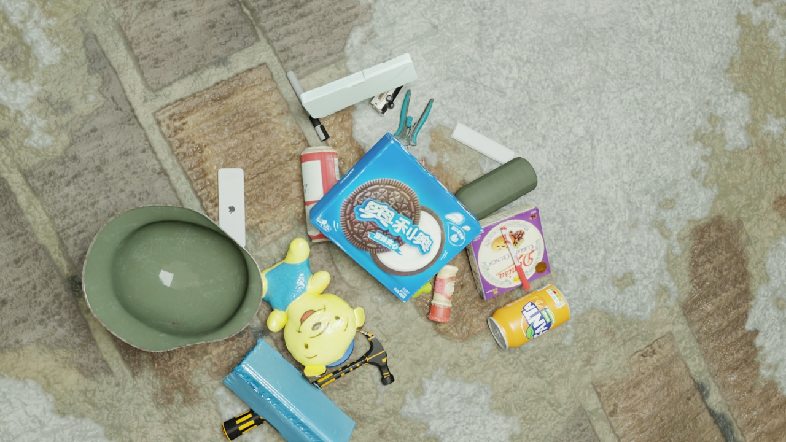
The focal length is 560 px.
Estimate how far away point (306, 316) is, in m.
0.950
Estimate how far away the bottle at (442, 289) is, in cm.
106.7
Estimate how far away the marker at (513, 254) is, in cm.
104.5
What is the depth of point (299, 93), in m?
1.039
